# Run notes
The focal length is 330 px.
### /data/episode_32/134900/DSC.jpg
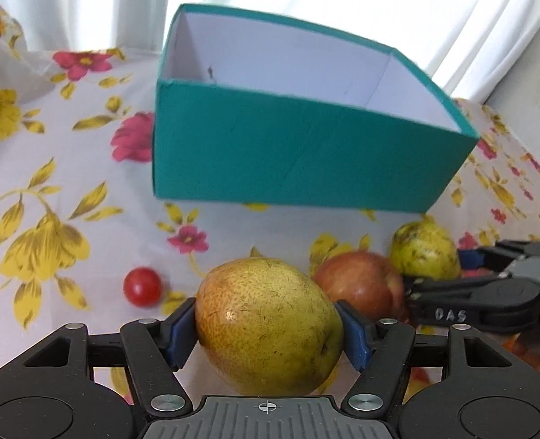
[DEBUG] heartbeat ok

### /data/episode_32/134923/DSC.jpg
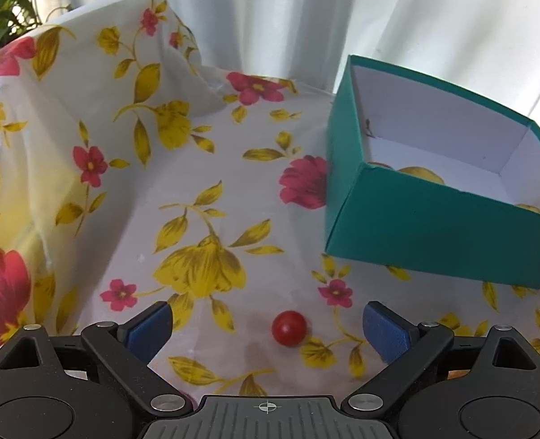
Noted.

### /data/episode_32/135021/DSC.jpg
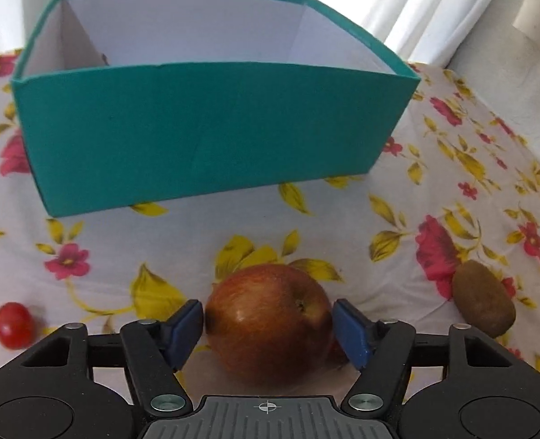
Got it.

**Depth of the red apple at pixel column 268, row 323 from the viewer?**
Its depth is about 0.143 meters.

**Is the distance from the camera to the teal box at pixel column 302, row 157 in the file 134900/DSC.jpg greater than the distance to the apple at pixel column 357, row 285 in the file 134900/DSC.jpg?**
Yes.

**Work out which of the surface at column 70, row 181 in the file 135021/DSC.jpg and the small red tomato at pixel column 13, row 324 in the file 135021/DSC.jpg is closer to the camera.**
I'd say the small red tomato at pixel column 13, row 324 in the file 135021/DSC.jpg.

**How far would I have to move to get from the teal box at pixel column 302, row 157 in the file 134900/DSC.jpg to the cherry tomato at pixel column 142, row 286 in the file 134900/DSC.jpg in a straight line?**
Around 0.150 meters, point to point.

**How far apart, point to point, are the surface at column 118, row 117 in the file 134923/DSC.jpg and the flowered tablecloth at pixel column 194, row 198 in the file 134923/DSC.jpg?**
Just about 0.110 meters.

